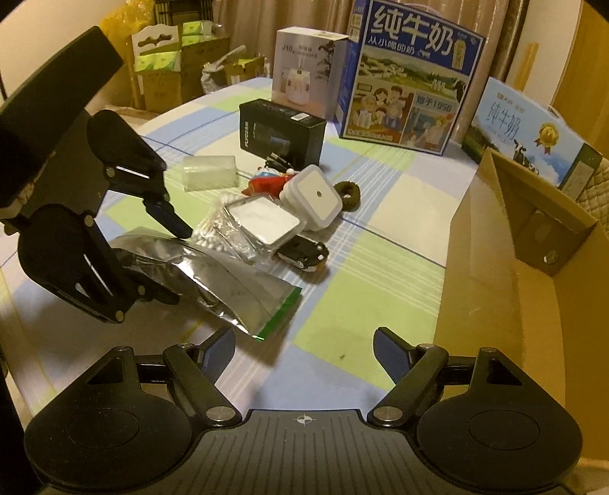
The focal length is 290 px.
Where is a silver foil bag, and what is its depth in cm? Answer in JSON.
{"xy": [248, 298], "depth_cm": 20.7}
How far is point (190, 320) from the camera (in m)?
0.23
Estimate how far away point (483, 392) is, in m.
0.06
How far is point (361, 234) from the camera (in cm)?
32.9
